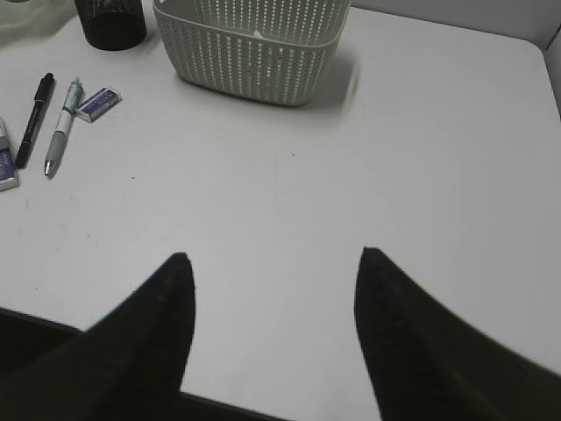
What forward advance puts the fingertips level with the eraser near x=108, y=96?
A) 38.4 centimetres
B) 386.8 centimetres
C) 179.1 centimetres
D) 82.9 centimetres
A
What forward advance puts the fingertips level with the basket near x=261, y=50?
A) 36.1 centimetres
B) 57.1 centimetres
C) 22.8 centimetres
A
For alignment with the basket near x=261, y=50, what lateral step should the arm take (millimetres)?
left by 10 millimetres
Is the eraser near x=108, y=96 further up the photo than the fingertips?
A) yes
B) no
A
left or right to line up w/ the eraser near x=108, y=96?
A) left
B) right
A
